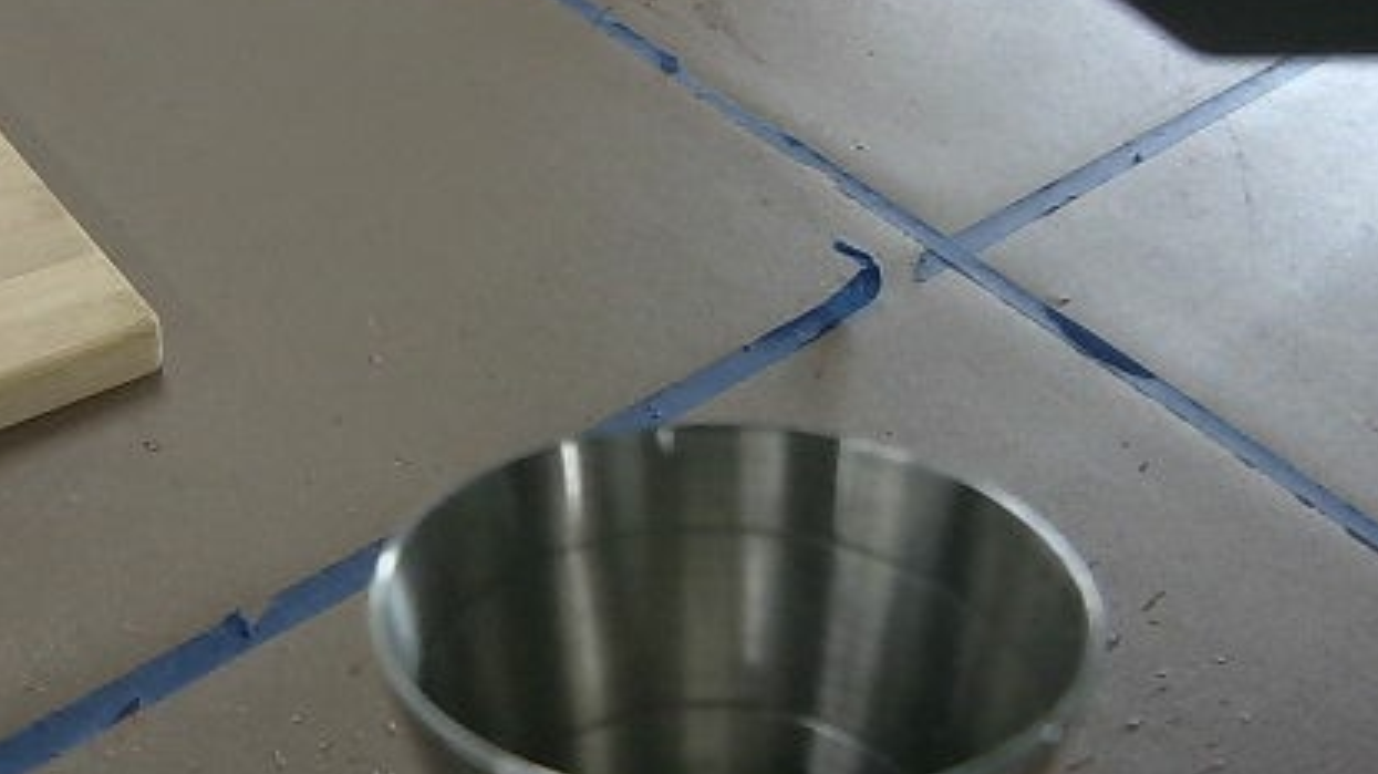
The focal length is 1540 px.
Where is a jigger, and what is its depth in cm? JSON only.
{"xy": [738, 685], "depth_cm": 15.8}
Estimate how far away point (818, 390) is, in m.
0.443
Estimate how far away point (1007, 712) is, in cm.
13.7
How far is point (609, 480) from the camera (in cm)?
15.4
